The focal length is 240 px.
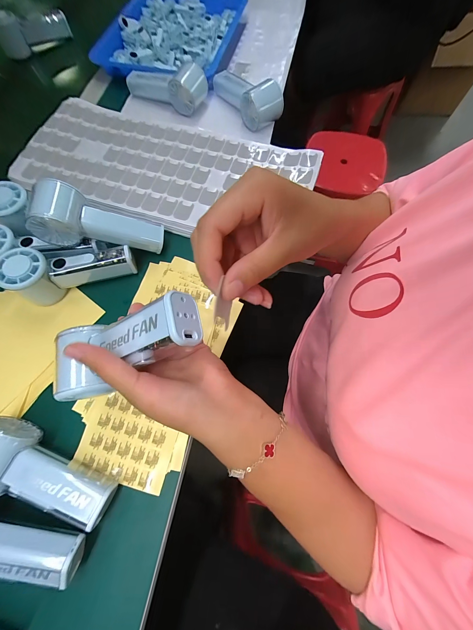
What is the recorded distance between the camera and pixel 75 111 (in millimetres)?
436

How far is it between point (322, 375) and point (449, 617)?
21.3 centimetres

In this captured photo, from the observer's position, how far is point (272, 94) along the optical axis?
413mm

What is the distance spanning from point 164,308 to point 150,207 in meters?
0.27

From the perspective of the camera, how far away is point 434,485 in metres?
0.14

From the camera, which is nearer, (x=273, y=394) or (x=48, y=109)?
(x=273, y=394)

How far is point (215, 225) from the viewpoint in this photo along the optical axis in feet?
0.47

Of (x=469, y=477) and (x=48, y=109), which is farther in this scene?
(x=48, y=109)

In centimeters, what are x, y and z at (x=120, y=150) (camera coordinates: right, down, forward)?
(-19.7, -28.0, 41.1)

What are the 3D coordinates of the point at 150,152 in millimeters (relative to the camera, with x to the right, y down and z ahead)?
(-148, -282, 417)

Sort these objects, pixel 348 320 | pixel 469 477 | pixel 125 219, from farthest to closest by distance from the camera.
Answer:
pixel 125 219
pixel 348 320
pixel 469 477

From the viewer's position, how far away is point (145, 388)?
6.64 inches

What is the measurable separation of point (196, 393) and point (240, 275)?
0.09m

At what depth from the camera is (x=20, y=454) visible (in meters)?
0.24

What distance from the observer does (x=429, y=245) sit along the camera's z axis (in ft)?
0.62

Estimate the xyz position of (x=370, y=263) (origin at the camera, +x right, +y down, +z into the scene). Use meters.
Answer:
(0.124, -0.048, 0.224)

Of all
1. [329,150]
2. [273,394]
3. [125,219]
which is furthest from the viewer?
[329,150]

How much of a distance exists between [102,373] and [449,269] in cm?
26.0

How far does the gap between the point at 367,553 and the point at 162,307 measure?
0.832 ft

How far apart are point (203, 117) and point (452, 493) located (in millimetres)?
639

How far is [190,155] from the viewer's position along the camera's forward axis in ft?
1.33

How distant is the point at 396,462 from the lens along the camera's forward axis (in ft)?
0.54
